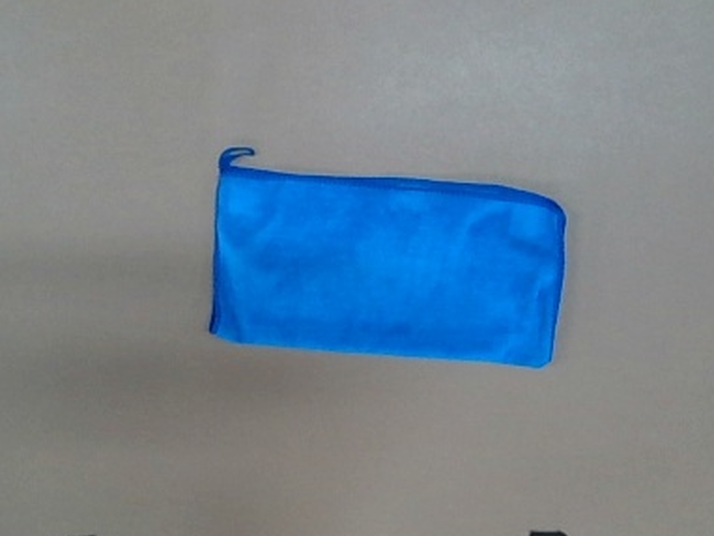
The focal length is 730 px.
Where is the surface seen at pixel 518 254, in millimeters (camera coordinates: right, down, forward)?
(137, -11, 613)

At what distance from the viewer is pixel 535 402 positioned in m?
0.638

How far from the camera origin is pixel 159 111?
1.992 feet

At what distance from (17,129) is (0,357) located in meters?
0.204

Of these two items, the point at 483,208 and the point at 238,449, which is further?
the point at 238,449

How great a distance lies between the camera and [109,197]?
2.038 ft

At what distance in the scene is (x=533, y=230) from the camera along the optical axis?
1.997ft

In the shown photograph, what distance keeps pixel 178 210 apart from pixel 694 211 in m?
0.437

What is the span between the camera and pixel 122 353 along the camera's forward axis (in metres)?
0.644

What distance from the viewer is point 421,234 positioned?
61.4 centimetres

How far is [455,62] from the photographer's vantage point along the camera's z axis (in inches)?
23.31

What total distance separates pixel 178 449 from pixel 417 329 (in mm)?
245

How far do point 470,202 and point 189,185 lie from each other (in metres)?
0.237

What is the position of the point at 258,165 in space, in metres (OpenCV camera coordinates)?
(-0.082, -0.086, 0.612)

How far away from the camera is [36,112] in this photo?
611 millimetres

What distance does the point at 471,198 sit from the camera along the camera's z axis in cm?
60.7

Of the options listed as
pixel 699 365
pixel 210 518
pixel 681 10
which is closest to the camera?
pixel 681 10

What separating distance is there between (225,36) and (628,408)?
1.545 feet

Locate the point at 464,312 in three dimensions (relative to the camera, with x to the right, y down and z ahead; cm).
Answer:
(9.3, 3.9, 62.4)

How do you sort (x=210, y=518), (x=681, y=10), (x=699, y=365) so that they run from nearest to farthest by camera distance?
(x=681, y=10), (x=699, y=365), (x=210, y=518)

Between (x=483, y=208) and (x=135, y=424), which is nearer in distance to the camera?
(x=483, y=208)

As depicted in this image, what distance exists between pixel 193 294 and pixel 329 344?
0.417ft
